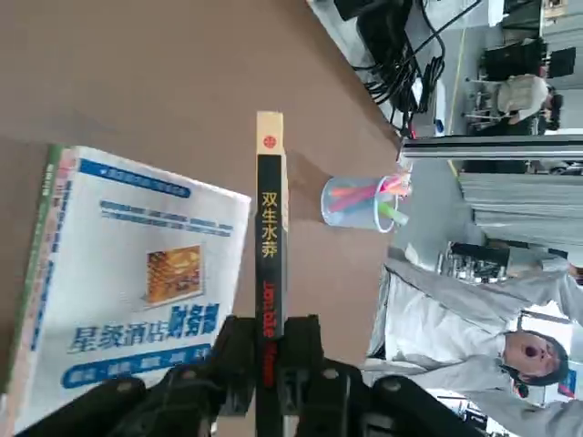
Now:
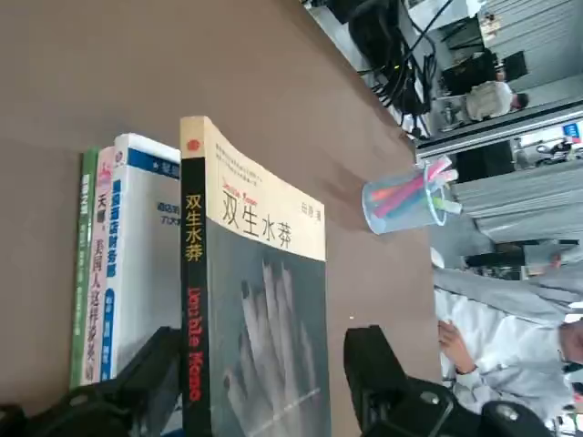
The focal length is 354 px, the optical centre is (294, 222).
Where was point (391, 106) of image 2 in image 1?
[385, 102]
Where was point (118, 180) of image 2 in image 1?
[69, 181]
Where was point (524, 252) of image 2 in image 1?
[509, 254]
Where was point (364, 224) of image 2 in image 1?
[319, 215]
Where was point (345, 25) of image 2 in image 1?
[353, 19]
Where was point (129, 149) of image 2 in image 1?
[81, 159]
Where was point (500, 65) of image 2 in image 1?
[547, 58]
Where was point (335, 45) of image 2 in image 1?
[334, 41]
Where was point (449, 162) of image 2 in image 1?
[406, 178]
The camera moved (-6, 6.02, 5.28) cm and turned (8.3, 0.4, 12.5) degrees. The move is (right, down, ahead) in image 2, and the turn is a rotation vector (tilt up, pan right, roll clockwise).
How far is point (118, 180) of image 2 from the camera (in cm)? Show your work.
Match in image 1: (69, 181)
Lens distortion: small
With the camera's turn undone = (69, 181) rotated by (-8.3, -0.4, -12.5) degrees = (67, 282)
Disparity in y = 282 − 180 = 102 px
Pixels from centre = 282 − 222 = 60 px
Depth = (focal length × move down − pixels from centre × move ahead) ÷ disparity = (354 × 6.02 − 60 × 5.28) ÷ 102 = (2131.08 − 316.8) ÷ 102 = 1814.28 ÷ 102 = 17.8 cm
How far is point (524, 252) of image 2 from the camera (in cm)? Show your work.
Match in image 1: (509, 254)
Lens distortion: small
With the camera's turn undone = (509, 254) rotated by (-8.3, -0.4, -12.5) degrees = (516, 258)
Disparity in x = 516 − 524 = -8 px, too small to triangulate
Depth ≈ 463.8 cm
